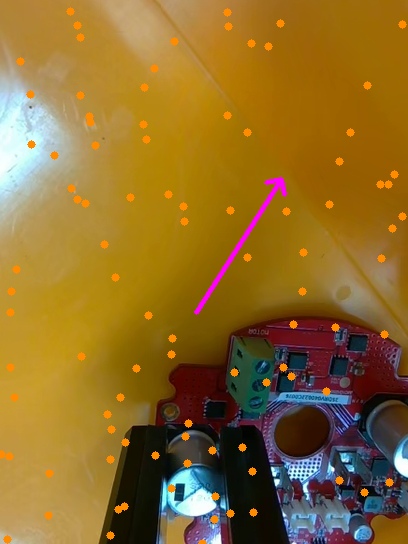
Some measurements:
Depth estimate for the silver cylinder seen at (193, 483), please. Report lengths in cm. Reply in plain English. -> The depth at the silver cylinder seen at (193, 483) is 9 cm.
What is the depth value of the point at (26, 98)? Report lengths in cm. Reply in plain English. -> Along the camera's viewing axis, the point at (26, 98) is 8 cm out.
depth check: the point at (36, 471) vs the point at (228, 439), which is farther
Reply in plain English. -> Between the point at (36, 471) and the point at (228, 439), the object deeper in the scene is the point at (36, 471).
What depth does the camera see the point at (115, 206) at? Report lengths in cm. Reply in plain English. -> The distance from the camera to the point at (115, 206) is 9 cm.
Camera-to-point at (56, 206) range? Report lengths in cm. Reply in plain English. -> Relative to the camera, the point at (56, 206) sits at a depth of 9 cm.
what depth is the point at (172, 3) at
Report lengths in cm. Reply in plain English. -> The estimated depth of the point at (172, 3) from the camera is 8 cm.
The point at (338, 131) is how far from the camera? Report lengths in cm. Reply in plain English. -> The range from the camera to the point at (338, 131) is 9 cm.
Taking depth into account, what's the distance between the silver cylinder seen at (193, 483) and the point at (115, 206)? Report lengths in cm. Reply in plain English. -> The straight-line distance between the silver cylinder seen at (193, 483) and the point at (115, 206) is 7 cm.
